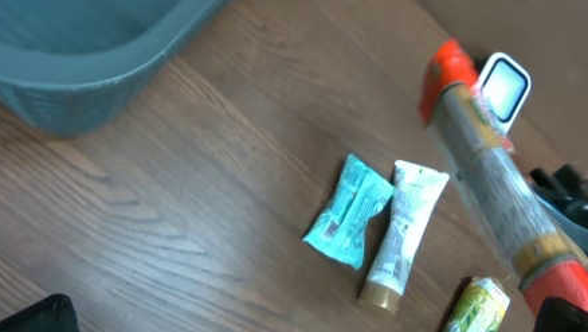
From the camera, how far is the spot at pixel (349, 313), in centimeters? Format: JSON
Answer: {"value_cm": 54.2}
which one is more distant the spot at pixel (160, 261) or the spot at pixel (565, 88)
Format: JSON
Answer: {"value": "spot at pixel (565, 88)"}
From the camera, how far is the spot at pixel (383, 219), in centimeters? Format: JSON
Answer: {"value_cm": 58.3}
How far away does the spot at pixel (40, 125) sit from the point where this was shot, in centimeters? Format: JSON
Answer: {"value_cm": 41.3}
